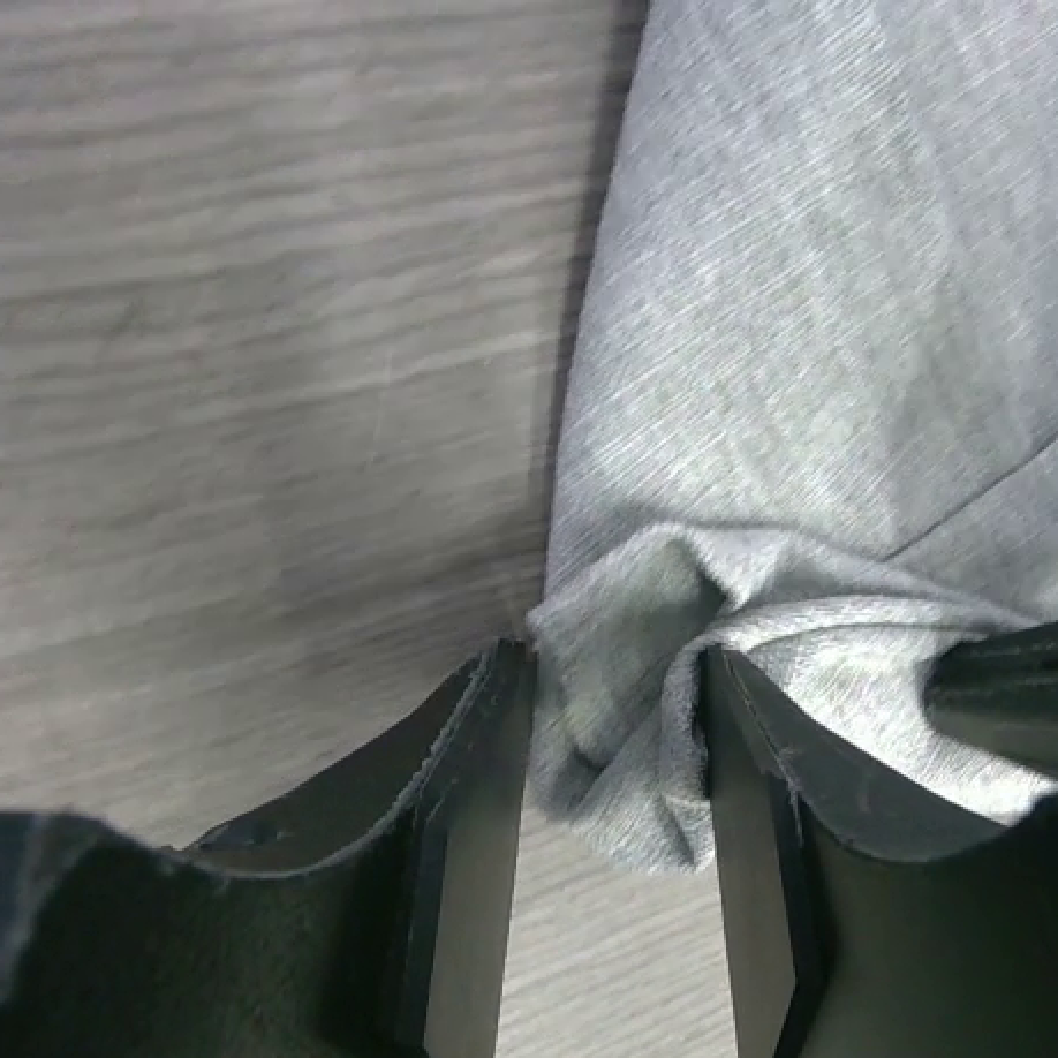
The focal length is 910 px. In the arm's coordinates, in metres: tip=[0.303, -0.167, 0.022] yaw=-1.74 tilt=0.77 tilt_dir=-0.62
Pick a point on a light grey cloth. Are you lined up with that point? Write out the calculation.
Light grey cloth: at (978, 321)
Going straight down, the gripper lands at: (600, 658)
Error right in the picture ~ 0.080 m
Error up in the picture ~ 0.057 m
Picture right, in the arm's axes = (cos(yaw), sin(yaw)) = (cos(-1.74), sin(-1.74)) = (-0.168, -0.986)
Picture up, in the arm's axes = (-sin(yaw), cos(yaw)) = (0.986, -0.168)
Move = error right * picture right + error up * picture up = 0.080 * (-0.168, -0.986) + 0.057 * (0.986, -0.168) = (0.043, -0.088) m
Goal = tip + move = (0.303, -0.167) + (0.043, -0.088) = (0.346, -0.255) m
Distance to move = sqrt(0.043**2 + (-0.088)**2) = 0.098 m
Lined up (within 0.02 m)? 0.098 >= 0.02, so no
